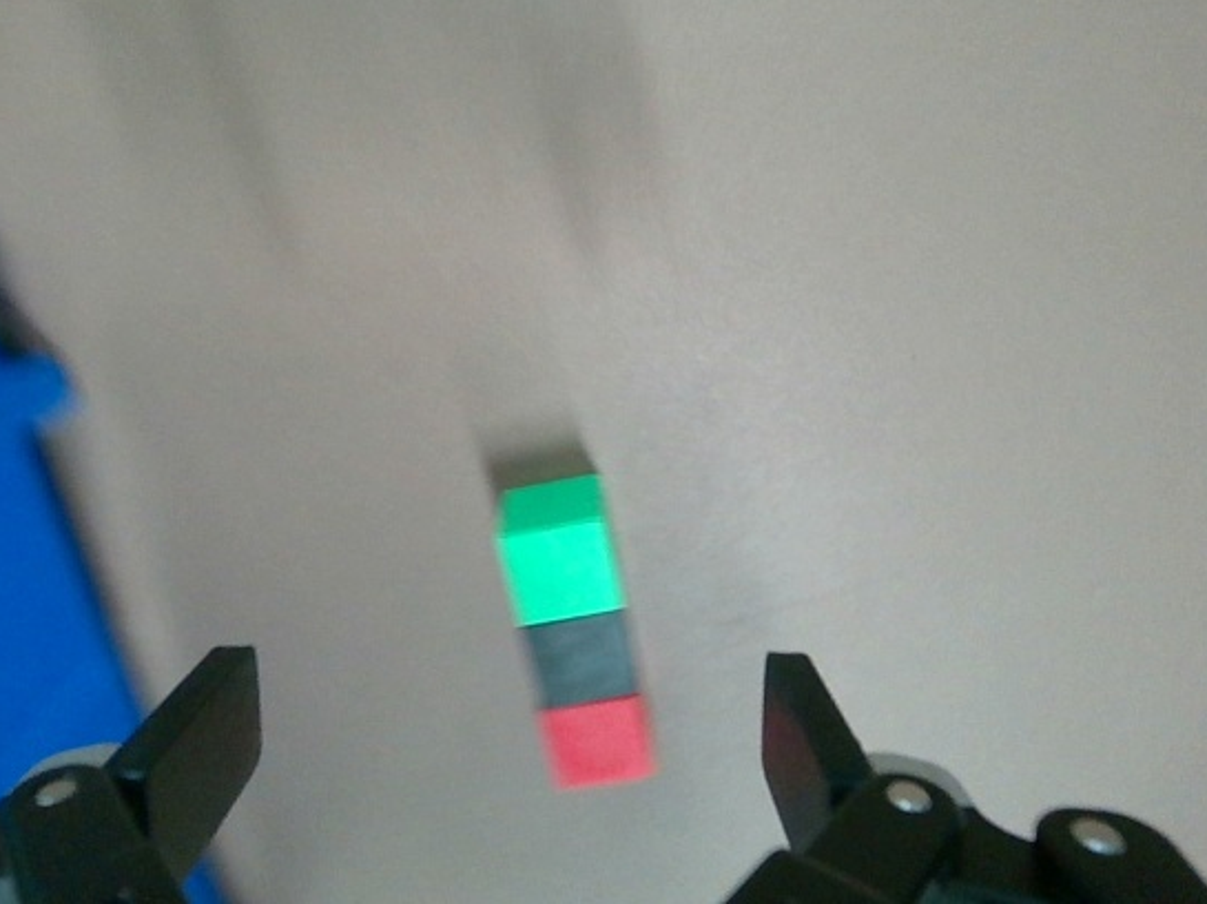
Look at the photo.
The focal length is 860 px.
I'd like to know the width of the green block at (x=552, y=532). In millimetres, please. 35 millimeters
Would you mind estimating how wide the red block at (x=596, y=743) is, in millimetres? 35 millimeters
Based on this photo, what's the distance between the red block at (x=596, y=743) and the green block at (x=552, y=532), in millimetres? 85 millimeters
